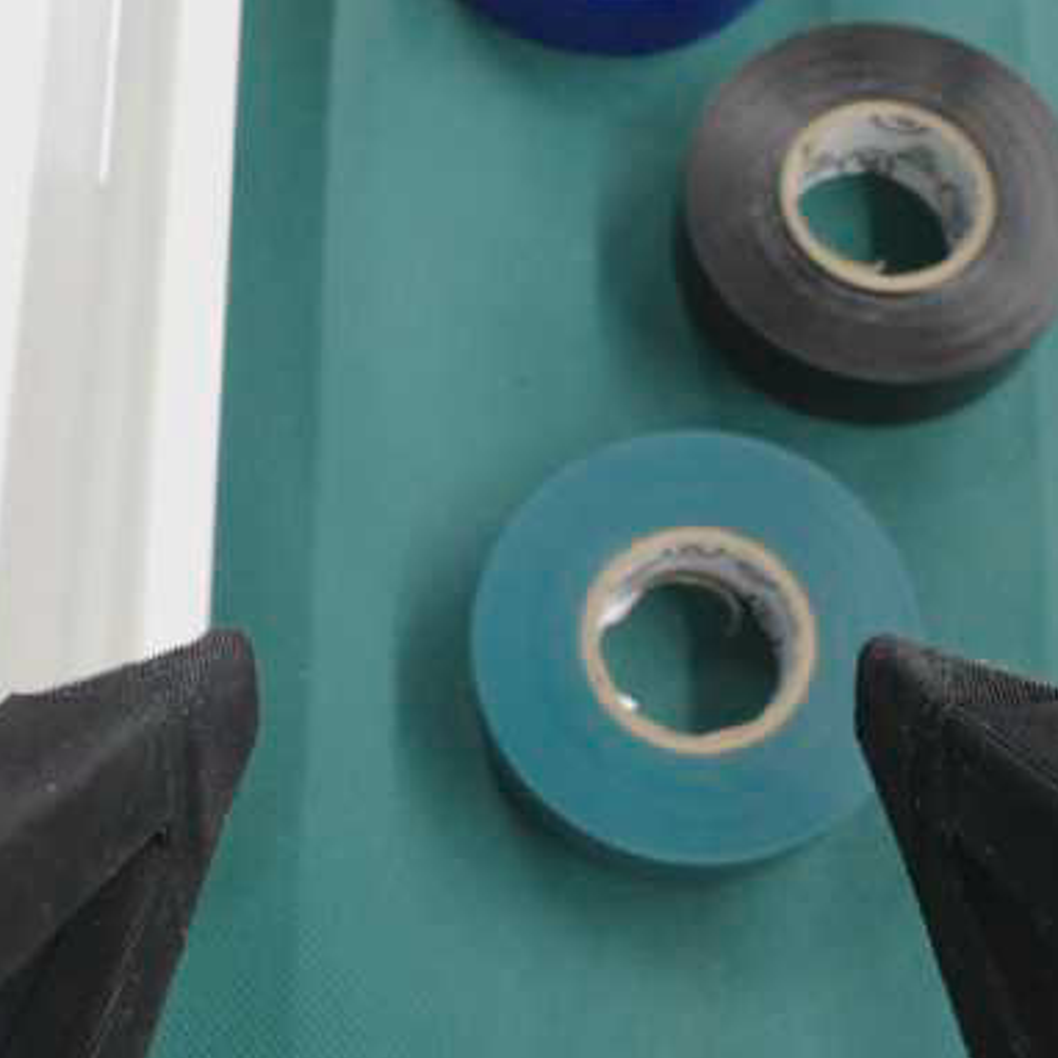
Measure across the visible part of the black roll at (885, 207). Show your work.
Physical size ≈ 7.2 cm
Edge pixels: (856, 416), (911, 29)
Size in the image = √((911 - 856)² + (416 - 29)²) = 391 px
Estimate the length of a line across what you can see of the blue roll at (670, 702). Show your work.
Physical size ≈ 7.1 cm
Edge pixels: (627, 853), (747, 438)
Size in the image = √((747 - 627)² + (853 - 438)²) = 432 px
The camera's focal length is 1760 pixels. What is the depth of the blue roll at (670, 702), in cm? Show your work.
Depth = focal length × physical size / size in the image = 1760 × 7.1 / 432 = 28.9 cm
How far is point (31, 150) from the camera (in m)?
0.317
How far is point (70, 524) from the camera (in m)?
0.295
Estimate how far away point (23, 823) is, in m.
0.111
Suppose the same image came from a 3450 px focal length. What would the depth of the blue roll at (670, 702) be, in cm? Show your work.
Depth = focal length × physical size / size in the image = 3450 × 7.1 / 432 = 56.7 cm
